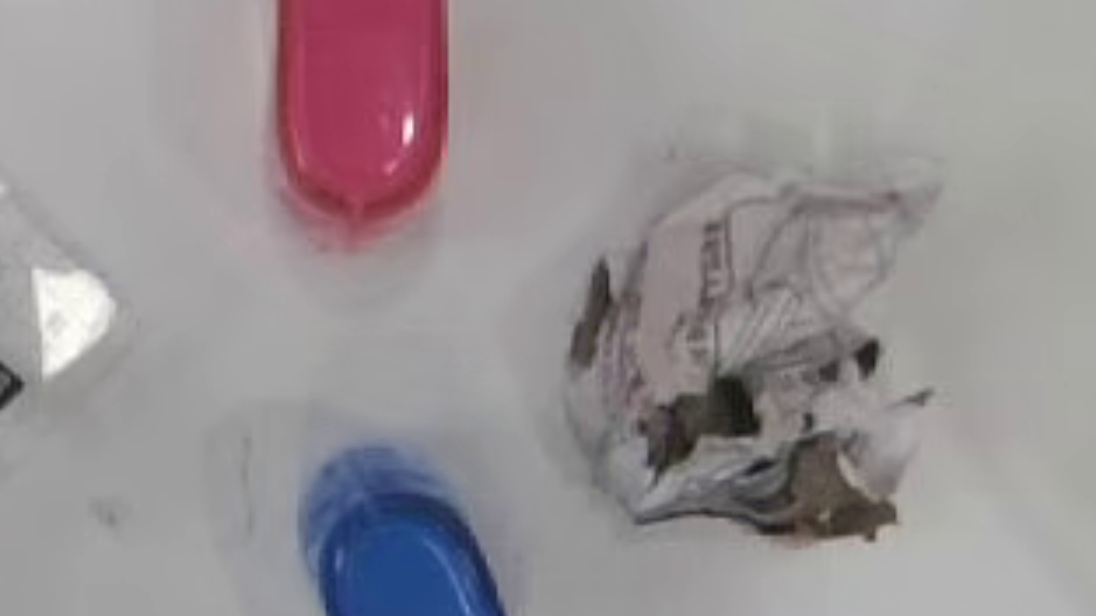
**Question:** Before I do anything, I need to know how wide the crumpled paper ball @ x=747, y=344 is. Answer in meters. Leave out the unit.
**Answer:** 0.038

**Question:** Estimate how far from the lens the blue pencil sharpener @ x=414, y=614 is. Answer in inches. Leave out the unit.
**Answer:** 7.5

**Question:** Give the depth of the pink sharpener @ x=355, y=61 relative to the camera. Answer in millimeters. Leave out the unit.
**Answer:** 185

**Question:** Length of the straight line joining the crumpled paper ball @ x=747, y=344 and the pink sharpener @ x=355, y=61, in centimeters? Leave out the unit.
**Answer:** 5.4

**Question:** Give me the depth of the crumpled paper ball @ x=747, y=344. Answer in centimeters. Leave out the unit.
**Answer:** 19.3

